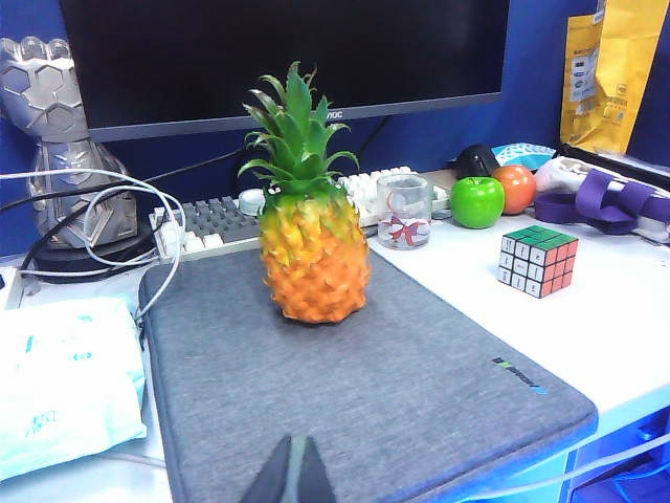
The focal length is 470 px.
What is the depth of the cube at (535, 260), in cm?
50.9
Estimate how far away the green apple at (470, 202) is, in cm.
67.0
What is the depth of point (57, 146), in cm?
57.1
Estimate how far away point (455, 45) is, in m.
0.720
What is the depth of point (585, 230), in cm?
69.9
